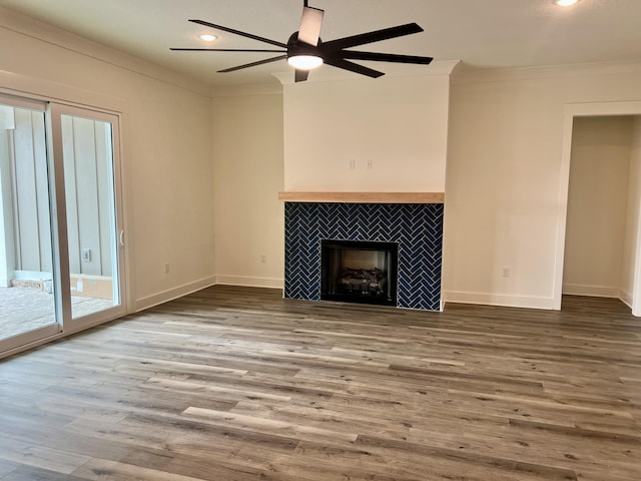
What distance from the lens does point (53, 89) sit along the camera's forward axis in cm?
379

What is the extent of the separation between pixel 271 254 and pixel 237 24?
10.4ft

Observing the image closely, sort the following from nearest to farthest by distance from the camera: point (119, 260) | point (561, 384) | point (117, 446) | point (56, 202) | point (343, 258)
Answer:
1. point (117, 446)
2. point (561, 384)
3. point (56, 202)
4. point (119, 260)
5. point (343, 258)

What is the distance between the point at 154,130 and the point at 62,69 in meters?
1.24

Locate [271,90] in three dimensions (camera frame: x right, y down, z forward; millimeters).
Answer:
(-640, -1973, 5812)

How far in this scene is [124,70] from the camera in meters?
4.56

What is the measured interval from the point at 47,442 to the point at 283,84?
4328 millimetres

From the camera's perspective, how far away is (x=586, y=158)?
217 inches

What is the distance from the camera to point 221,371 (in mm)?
3283

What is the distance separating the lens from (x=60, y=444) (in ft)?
7.64

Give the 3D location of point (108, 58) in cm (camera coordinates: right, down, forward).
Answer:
(-209, -179, 435)

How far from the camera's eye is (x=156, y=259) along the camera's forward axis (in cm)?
517

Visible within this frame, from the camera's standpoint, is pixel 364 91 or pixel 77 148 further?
pixel 364 91

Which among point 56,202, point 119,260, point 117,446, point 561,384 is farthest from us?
point 119,260

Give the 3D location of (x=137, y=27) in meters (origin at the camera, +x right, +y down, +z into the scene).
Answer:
(-1.56, -1.82, 3.77)

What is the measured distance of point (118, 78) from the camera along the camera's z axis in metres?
4.50

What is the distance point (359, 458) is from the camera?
7.27 ft

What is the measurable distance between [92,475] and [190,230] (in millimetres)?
3952

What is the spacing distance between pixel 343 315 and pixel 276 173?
2.25 m

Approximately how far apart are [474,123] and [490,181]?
2.32ft

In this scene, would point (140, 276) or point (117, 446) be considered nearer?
point (117, 446)

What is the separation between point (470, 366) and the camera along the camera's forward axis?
339 centimetres

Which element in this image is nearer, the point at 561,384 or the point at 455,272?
the point at 561,384
